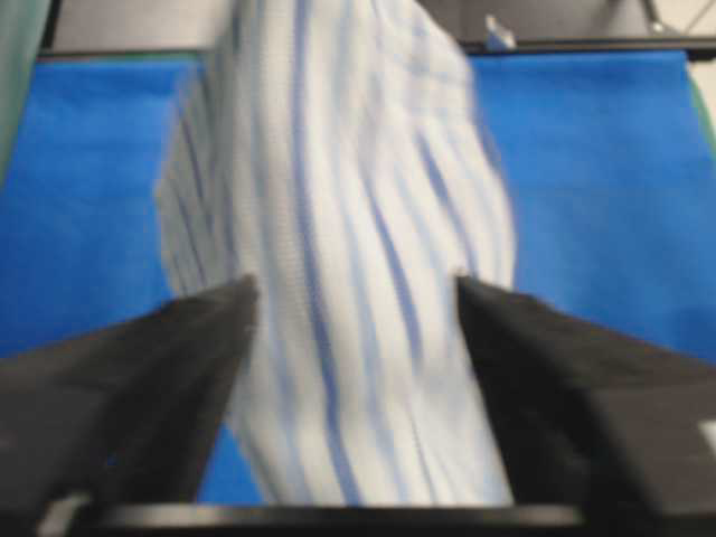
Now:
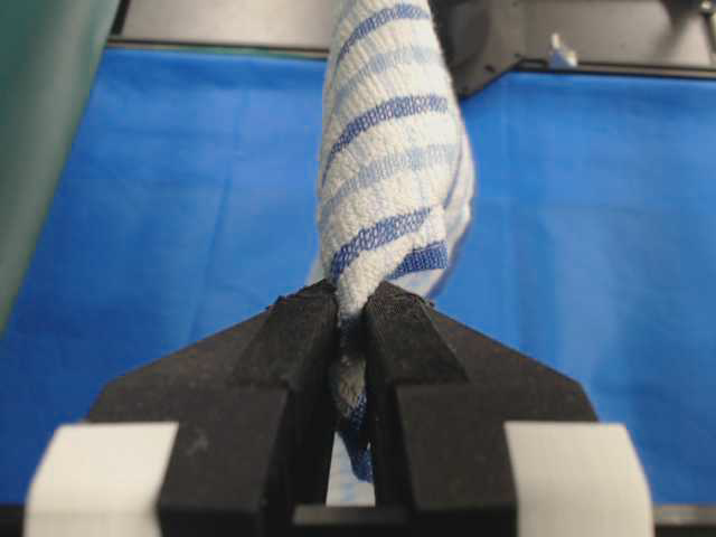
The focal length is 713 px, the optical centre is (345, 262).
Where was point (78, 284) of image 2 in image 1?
[21, 308]
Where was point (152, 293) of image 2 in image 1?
[97, 312]
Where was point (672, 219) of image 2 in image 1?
[619, 196]
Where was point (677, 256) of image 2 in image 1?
[625, 233]
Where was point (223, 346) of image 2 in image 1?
on the gripper
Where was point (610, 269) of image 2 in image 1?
[559, 250]
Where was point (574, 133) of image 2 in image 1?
[516, 115]
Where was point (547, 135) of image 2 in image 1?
[489, 119]
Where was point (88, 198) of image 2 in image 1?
[26, 218]
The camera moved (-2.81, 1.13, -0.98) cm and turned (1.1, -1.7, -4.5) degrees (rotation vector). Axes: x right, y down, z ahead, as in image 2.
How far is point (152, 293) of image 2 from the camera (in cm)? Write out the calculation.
Same point in image 1: (97, 312)
Lens distortion: small
Without the rotation = (97, 312) rotated by (-1.1, 1.7, 4.5) degrees = (117, 307)
Shift in x = 117 - 152 = -35 px
Pixels from centre = 117 - 345 = -228 px
Depth = (focal length * move right - pixels from centre * move ahead) / shift = (713 * (-2.81) - (-228) * (-0.98)) / (-35) = (-2003.53 - 223.44) / (-35) = -2226.97 / (-35) = 63.6 cm
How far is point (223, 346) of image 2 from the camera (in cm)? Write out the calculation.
Same point in image 1: it moves with the camera, so can't triangulate
Depth: about 10.9 cm
